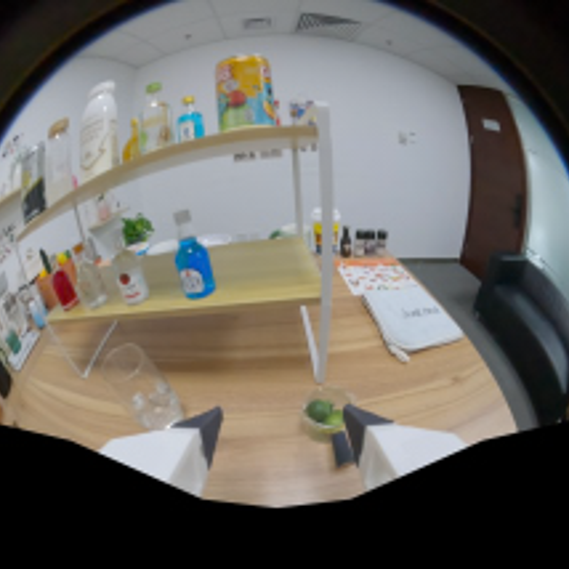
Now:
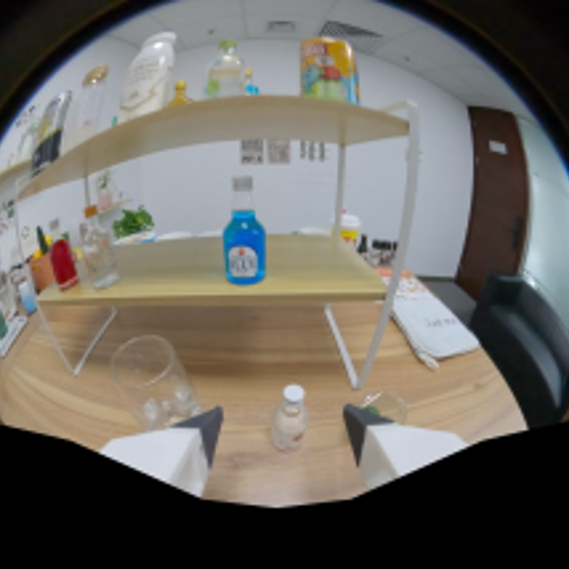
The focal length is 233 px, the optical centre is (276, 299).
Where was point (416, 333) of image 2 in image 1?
[388, 326]
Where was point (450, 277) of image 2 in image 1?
[455, 258]
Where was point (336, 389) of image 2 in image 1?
[299, 382]
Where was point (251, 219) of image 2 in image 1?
[193, 244]
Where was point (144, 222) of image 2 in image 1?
[144, 228]
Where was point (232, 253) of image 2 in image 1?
[182, 275]
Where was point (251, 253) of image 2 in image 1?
[195, 274]
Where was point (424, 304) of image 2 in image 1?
[403, 294]
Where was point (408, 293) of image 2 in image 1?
[390, 283]
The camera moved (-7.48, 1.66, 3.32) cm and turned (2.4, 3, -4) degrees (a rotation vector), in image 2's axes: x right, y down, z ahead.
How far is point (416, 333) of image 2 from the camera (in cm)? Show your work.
In image 1: (388, 326)
Lens distortion: too large to triangulate
Depth ≈ 36.8 cm
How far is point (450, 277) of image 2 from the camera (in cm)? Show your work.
In image 1: (455, 258)
Lens distortion: too large to triangulate
Depth ≈ 229.2 cm
